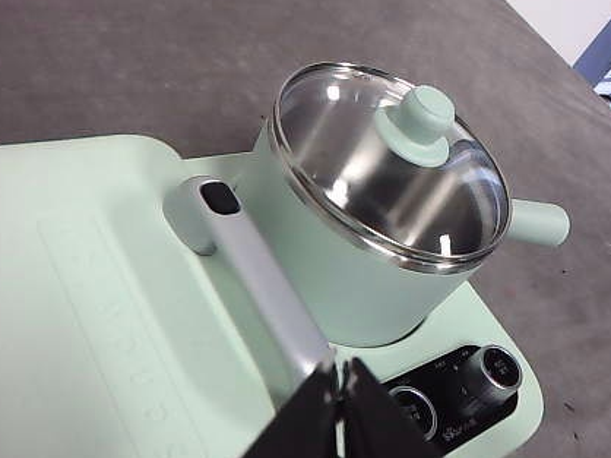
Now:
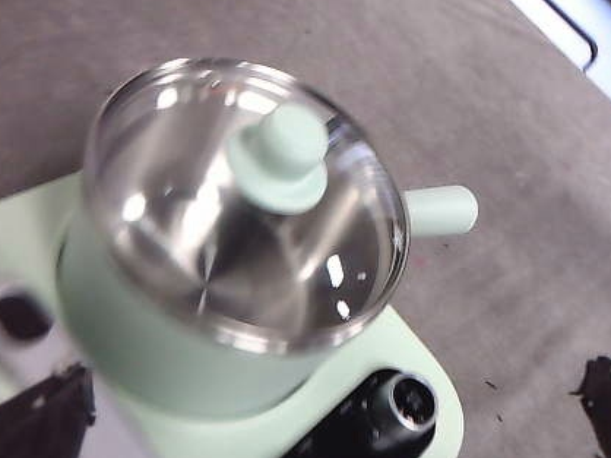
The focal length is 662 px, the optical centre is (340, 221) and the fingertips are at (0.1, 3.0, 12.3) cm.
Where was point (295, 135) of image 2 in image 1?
[431, 105]
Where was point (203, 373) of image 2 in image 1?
[339, 280]
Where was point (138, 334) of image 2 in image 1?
[294, 240]
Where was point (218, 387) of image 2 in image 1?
[350, 302]
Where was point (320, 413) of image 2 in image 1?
[418, 362]
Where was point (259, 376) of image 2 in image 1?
[380, 299]
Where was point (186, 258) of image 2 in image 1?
[337, 187]
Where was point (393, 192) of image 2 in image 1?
[500, 183]
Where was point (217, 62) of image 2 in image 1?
[369, 69]
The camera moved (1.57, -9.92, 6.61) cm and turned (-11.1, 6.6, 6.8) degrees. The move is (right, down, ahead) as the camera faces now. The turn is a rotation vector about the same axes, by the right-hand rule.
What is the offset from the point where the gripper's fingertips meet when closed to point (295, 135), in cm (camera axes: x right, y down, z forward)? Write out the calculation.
In image 1: (431, 105)
Lens distortion: small
Corrected for the turn = (431, 105) rotated by (11.1, -6.6, -6.8) degrees = (334, -38)
Disparity in y = -38 − 135 = -173 px
Pixels from centre = -38 − 221 = -259 px
Depth = (focal length × move down − pixels from centre × move ahead) ÷ disparity = (662 × (-9.92) − (-259) × 6.61) ÷ (-173) = (-6567.04 − (-1711.99)) ÷ (-173) = -4855.05 ÷ (-173) = 28.1 cm
Right of the camera = (x − centre x) × depth ÷ focal length = (295 − 340) × 28.1 ÷ 662 = -1.9 cm
Down from the camera = (y − centre y) × depth ÷ focal length = (135 − 221) × 28.1 ÷ 662 = -3.7 cm
Offset = (right, down, depth) − fingertips = (-1.9, -3.7, 28.1) − (0.1, 3.0, 12.3) = (-2.0, -6.7, 15.8) cm
Between the fingers? no
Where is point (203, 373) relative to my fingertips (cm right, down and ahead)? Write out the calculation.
In image 1: (339, 280)
Lens distortion: small
Corrected for the turn = (339, 280) rotated by (11.1, -6.6, -6.8) degrees = (262, 156)
Disparity in y = 156 − 373 = -217 px
Pixels from centre = 156 − 221 = -65 px
Depth = (focal length × move down − pixels from centre × move ahead) ÷ disparity = (662 × (-9.92) − (-65) × 6.61) ÷ (-217) = (-6567.04 − (-429.65)) ÷ (-217) = -6137.39 ÷ (-217) = 28.3 cm
Right of the camera = (x − centre x) × depth ÷ focal length = (203 − 340) × 28.3 ÷ 662 = -5.9 cm
Down from the camera = (y − centre y) × depth ÷ focal length = (373 − 221) × 28.3 ÷ 662 = 6.5 cm
Offset = (right, down, depth) − fingertips = (-5.9, 6.5, 28.3) − (0.1, 3.0, 12.3) = (-6.0, 3.5, 16.0) cm
Between the fingers? no
